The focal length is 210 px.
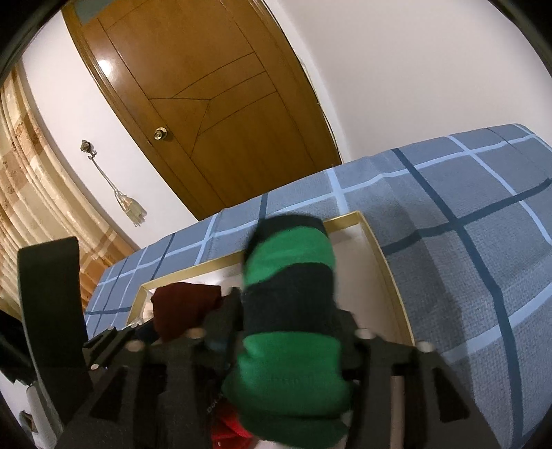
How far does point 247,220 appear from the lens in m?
0.29

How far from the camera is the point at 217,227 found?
0.32 metres

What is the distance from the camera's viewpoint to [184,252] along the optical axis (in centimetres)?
32.0

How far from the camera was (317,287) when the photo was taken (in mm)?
90

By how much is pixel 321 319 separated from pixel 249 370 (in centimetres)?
3.5

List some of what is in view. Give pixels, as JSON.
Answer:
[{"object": "curtain", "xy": [31, 193]}]

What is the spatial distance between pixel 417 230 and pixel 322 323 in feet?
0.46

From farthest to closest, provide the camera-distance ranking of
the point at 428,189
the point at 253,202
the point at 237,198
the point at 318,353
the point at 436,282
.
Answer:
the point at 237,198 → the point at 253,202 → the point at 428,189 → the point at 436,282 → the point at 318,353

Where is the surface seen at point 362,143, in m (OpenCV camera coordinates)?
(0.424, -0.476, 0.938)

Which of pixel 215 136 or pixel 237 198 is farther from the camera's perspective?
pixel 237 198

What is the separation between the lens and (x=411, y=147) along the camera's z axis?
243mm

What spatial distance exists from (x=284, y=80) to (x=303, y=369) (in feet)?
3.69

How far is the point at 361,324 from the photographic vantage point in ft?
0.44

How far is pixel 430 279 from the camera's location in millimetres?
128

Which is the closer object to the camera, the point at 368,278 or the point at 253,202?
the point at 368,278

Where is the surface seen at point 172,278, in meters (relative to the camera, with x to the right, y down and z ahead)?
(-0.133, 0.051, 0.243)

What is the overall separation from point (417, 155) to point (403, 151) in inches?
0.94

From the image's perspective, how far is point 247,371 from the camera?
0.07 m
